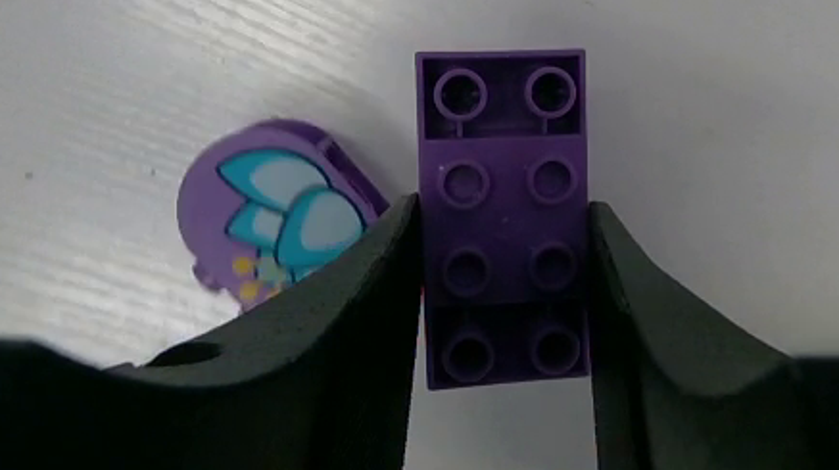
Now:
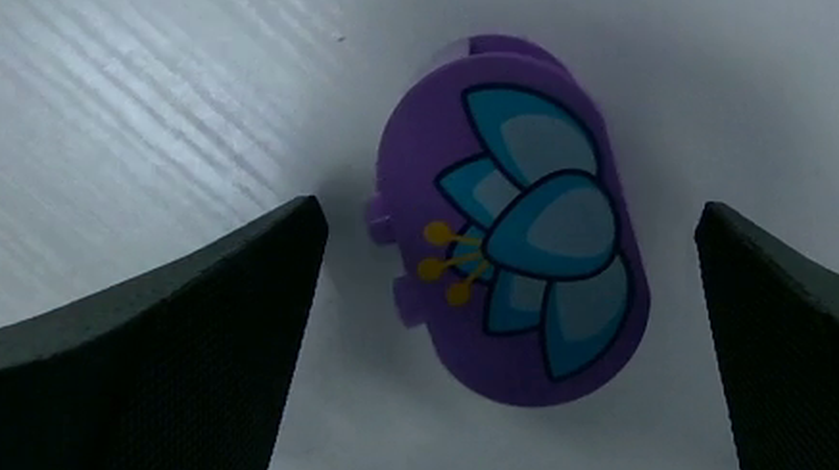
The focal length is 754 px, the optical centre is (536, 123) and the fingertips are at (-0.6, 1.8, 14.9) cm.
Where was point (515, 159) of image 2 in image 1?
[269, 196]
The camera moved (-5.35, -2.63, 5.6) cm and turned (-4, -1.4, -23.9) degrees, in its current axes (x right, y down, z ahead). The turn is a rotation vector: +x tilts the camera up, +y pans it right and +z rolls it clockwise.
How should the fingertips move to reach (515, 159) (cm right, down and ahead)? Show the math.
Same point in image 1: (269, 196)
Lens distortion: small
With the camera's turn undone = (269, 196) rotated by (4, 1.4, 23.9) degrees = (293, 35)
Disparity in x = 293 - 515 = -222 px
Pixels from centre = 293 - 536 = -243 px
Depth = (focal length × move right - pixels from centre × move ahead) / disparity = (754 × (-5.35) - (-243) × 5.6) / (-222) = (-4033.9 - (-1360.8)) / (-222) = -2673.1 / (-222) = 12.0 cm
Right of the camera = (x - centre x) × depth / focal length = (515 - 536) × 12.0 / 754 = -0.3 cm
Down from the camera = (y - centre y) × depth / focal length = (159 - 123) × 12.0 / 754 = 0.6 cm
Offset = (right, down, depth) - fingertips = (-0.3, 0.6, 12.0) - (-0.6, 1.8, 14.9) = (0.3, -1.2, -2.9) cm
Between the fingers? no
